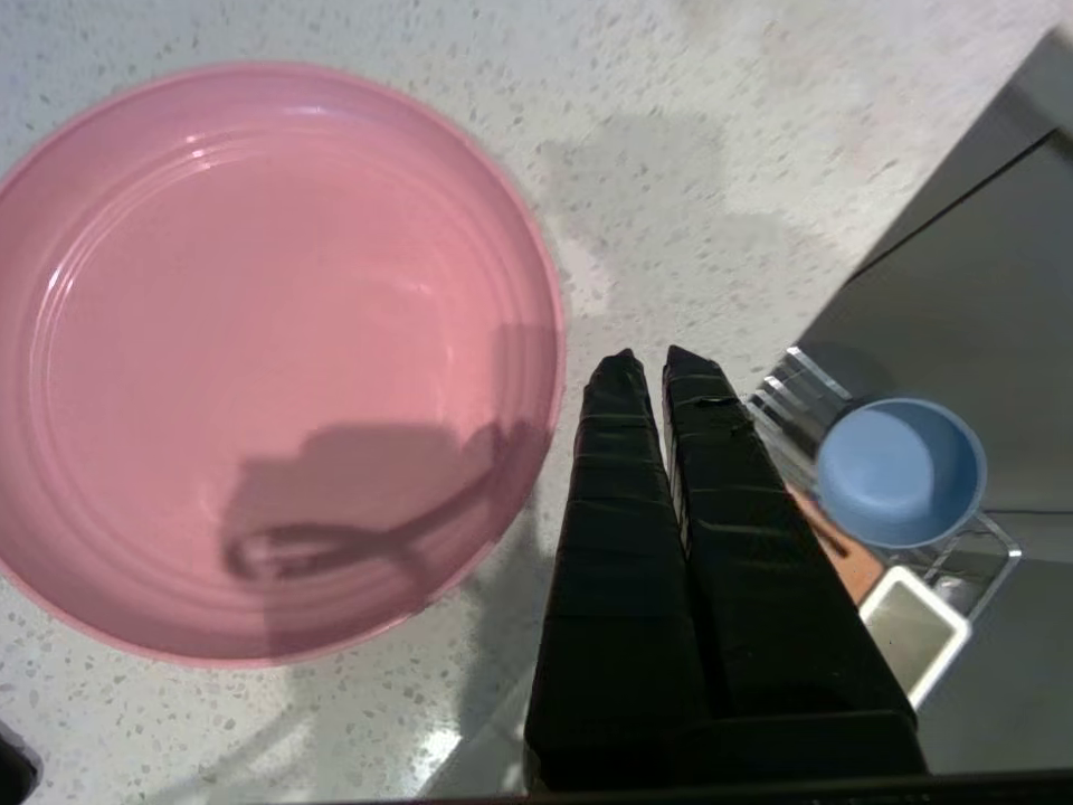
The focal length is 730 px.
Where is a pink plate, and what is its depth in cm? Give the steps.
Pixel: (225, 358)
Edges: (146, 86), (344, 645)
Span in pixels = √((344 - 146)² + (645 - 86)²) = 593 px
True span ≈ 20.2 cm
Distance from the camera = focal length × true span / span in pixels = 730 × 20.2 / 593 = 24.9 cm
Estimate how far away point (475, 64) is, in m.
0.282
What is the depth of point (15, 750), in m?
0.248
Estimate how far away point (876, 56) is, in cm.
29.8
